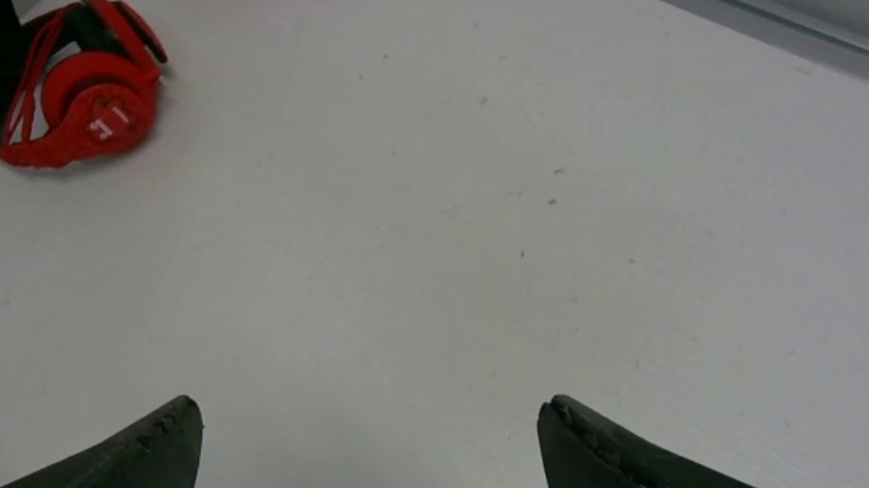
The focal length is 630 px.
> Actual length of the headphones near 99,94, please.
6.4 inches
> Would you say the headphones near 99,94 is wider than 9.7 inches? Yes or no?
no
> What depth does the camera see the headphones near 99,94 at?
18.8 inches
